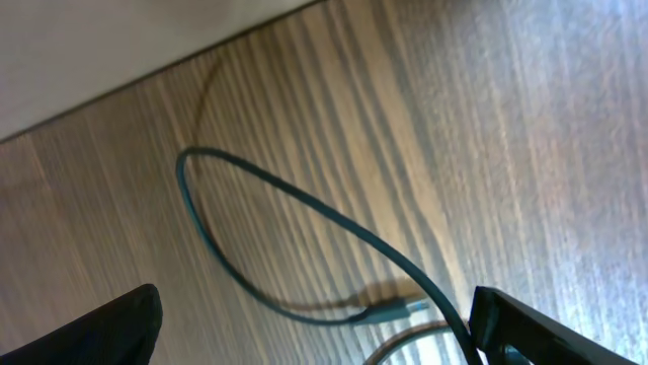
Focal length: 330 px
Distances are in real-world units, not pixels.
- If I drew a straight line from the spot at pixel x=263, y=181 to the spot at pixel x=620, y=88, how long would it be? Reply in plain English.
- Taking depth into account, the spot at pixel x=263, y=181 and the spot at pixel x=620, y=88 are 0.19 metres apart.
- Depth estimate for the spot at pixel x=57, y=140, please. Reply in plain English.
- The spot at pixel x=57, y=140 lies at roughly 0.24 metres from the camera.
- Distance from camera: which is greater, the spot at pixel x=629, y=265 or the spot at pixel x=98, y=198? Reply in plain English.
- Depth comparison of the spot at pixel x=629, y=265 and the spot at pixel x=98, y=198: the farther is the spot at pixel x=98, y=198.
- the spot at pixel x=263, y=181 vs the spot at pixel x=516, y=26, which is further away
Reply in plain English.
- Between the spot at pixel x=263, y=181 and the spot at pixel x=516, y=26, the object deeper in the scene is the spot at pixel x=263, y=181.
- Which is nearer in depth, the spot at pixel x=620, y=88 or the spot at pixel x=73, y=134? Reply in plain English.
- The spot at pixel x=620, y=88 and the spot at pixel x=73, y=134 differ in depth, and the closer of them is the spot at pixel x=620, y=88.
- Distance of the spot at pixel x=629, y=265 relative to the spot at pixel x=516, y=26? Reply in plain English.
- The direct distance between the spot at pixel x=516, y=26 and the spot at pixel x=629, y=265 works out to 0.14 metres.
